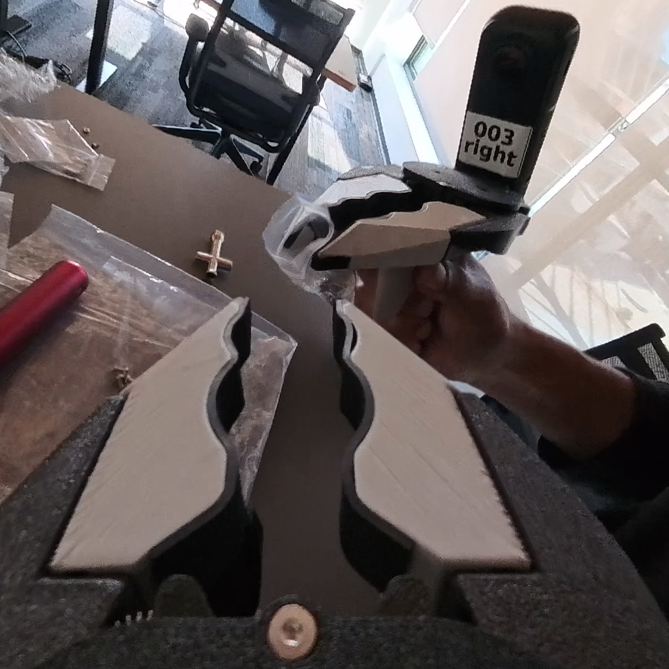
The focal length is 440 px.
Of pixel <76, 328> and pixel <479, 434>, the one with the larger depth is pixel <76, 328>.
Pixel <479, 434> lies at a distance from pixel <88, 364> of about 208 millimetres.
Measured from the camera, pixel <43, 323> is 212 millimetres away.
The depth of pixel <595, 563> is 66 millimetres.
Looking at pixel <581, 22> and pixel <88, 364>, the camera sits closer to pixel <88, 364>.
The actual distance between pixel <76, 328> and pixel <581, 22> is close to 3093 millimetres.
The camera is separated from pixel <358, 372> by 102 millimetres.
